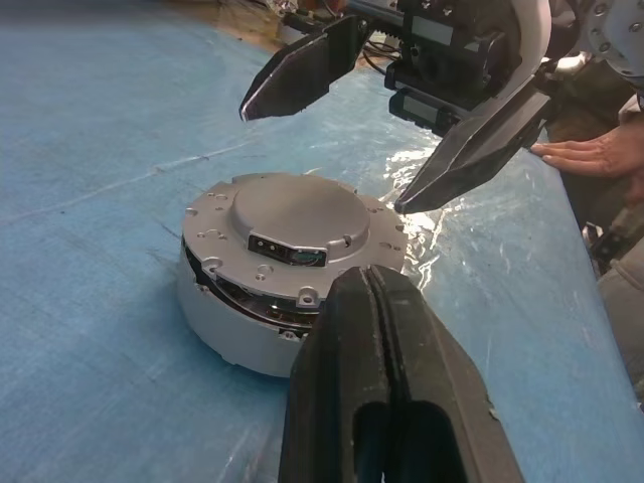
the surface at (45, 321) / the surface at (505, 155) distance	0.179 m
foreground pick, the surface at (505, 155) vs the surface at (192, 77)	the surface at (505, 155)
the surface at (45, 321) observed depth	0.146 m
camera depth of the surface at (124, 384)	0.136 m
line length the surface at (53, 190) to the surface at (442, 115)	0.196 m
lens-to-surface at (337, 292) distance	0.077 m
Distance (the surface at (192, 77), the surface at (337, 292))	0.391 m
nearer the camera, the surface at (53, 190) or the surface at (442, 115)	the surface at (442, 115)
